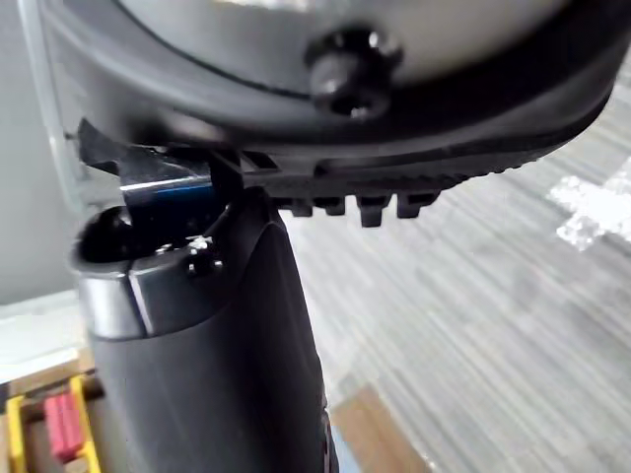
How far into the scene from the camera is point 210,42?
48mm

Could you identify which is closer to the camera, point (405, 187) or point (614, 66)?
point (614, 66)

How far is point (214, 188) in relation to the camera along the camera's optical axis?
0.205 feet

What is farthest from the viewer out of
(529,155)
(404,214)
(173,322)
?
(404,214)

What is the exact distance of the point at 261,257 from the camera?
65mm

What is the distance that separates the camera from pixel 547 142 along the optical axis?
6.9cm

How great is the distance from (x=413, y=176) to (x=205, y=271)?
0.061 metres

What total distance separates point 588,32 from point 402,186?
50 millimetres

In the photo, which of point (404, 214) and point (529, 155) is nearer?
point (529, 155)

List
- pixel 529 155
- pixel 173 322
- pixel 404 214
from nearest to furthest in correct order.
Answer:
1. pixel 173 322
2. pixel 529 155
3. pixel 404 214

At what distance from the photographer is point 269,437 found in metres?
0.065

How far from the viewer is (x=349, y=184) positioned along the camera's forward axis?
3.49 inches

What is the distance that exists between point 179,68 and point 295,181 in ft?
0.130

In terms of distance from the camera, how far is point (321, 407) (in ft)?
0.294

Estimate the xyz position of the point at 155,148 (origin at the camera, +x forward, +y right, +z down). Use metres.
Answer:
(0.064, -0.035, -0.020)

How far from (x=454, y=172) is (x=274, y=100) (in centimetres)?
5.3

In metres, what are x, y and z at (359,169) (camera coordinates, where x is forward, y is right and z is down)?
(0.077, 0.010, -0.018)

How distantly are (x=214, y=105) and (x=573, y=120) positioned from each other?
7.3 centimetres

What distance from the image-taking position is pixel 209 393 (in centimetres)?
5.6

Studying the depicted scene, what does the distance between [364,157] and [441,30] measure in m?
0.027

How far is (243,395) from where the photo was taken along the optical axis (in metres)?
0.060

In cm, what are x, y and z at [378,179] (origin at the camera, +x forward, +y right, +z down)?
(8.5, 1.6, -1.7)

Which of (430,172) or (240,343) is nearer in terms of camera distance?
(240,343)
